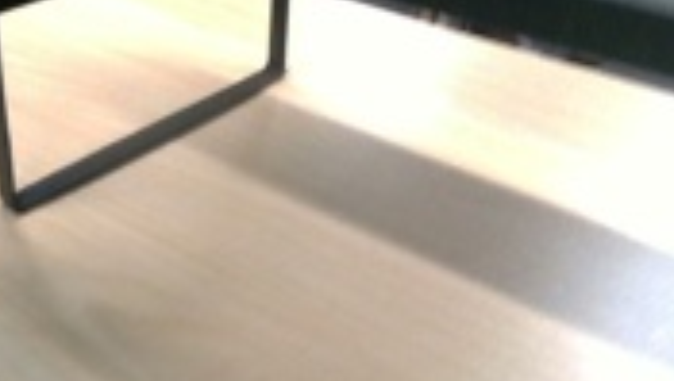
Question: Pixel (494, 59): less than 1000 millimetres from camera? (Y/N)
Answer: Y.

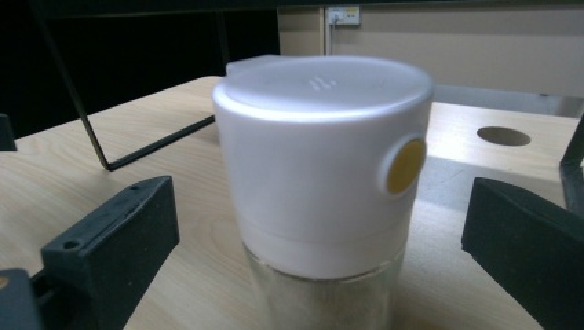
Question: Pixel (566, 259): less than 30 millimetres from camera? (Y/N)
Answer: N.

